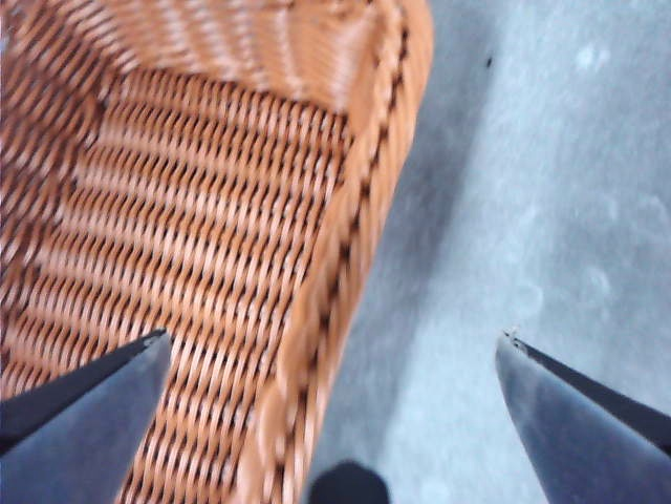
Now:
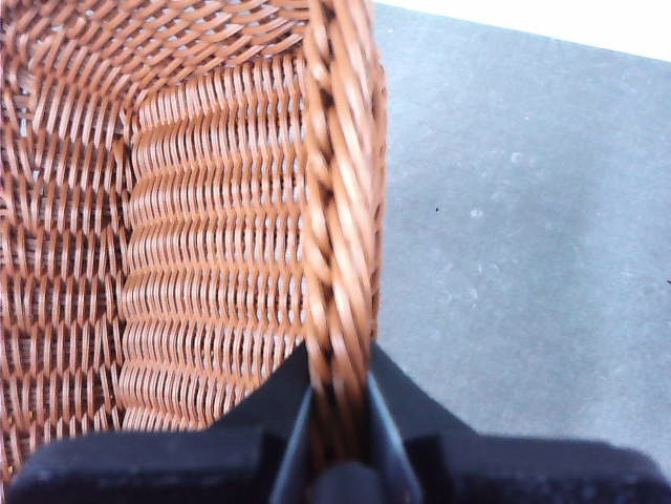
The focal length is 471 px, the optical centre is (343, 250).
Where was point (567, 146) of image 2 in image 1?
out of view
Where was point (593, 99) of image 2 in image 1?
out of view
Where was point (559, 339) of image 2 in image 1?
out of view
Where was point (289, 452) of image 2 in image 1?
on the gripper
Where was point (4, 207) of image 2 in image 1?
out of view
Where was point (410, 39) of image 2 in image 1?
out of view
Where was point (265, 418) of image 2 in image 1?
on the gripper
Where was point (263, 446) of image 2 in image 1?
on the gripper
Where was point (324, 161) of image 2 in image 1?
moved
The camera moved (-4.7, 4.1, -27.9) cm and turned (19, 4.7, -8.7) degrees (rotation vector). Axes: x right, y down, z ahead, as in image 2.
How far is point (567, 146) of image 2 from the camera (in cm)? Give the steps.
In image 1: out of view, so can't triangulate
Depth by eye ≈ 51.2 cm
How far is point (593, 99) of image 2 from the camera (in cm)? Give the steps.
In image 1: out of view, so can't triangulate
Depth by eye ≈ 53.7 cm
